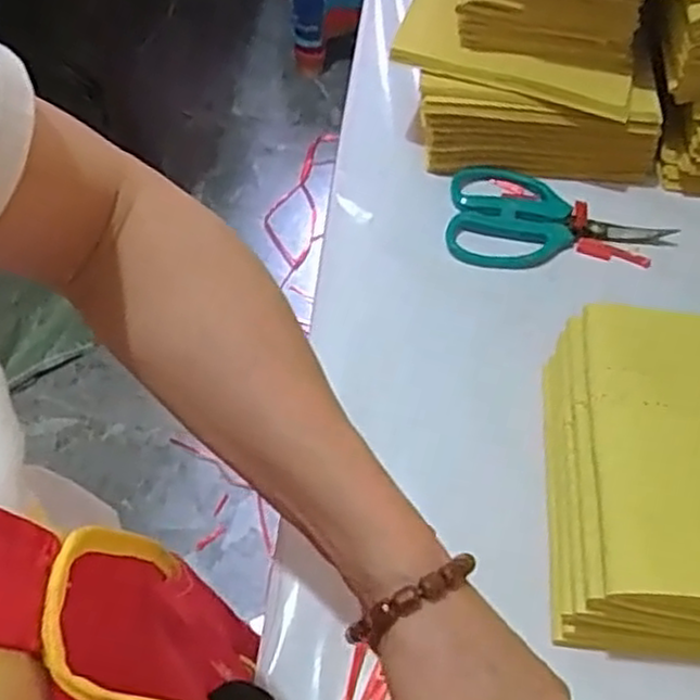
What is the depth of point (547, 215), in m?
0.528
